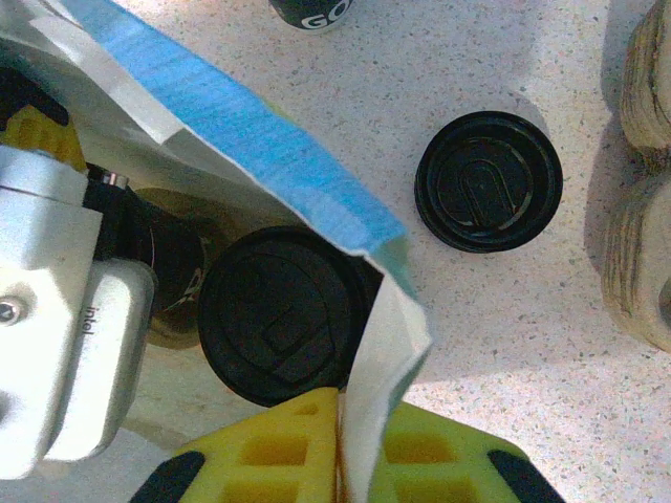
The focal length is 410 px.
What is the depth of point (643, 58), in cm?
23.0
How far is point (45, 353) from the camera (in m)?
0.075
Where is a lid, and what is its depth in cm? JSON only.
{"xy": [488, 182], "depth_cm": 27.5}
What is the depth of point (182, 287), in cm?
24.3
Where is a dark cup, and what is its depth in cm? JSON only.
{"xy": [312, 16], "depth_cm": 28.9}
